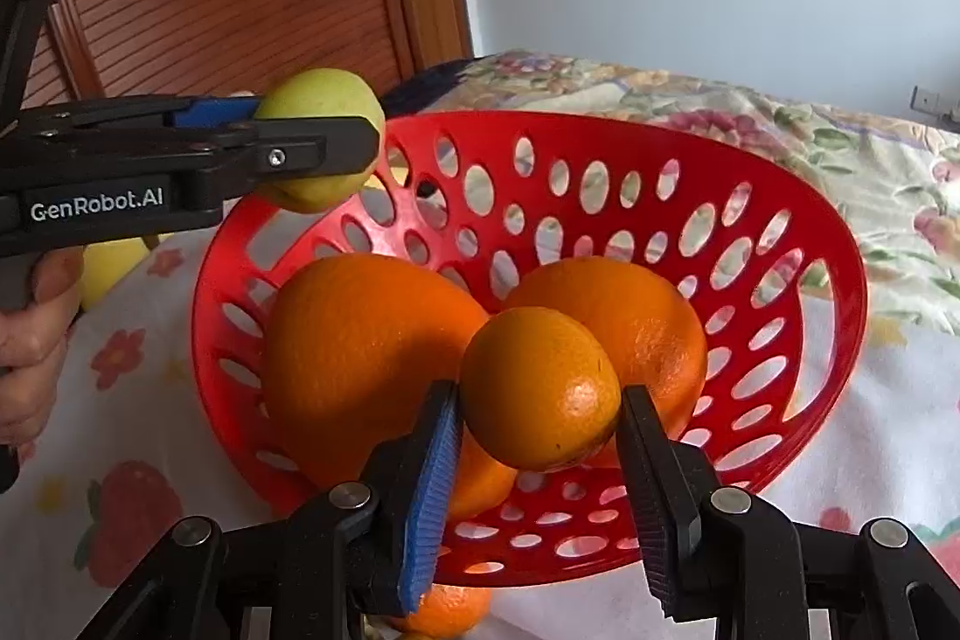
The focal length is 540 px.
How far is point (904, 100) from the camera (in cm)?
150.3
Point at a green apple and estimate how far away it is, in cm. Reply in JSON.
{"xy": [321, 93], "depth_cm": 16.7}
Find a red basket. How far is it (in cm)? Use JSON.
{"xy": [519, 191], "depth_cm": 28.9}
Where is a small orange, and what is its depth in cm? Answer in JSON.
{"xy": [539, 388], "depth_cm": 10.2}
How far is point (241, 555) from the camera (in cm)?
6.3
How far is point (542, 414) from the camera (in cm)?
10.1
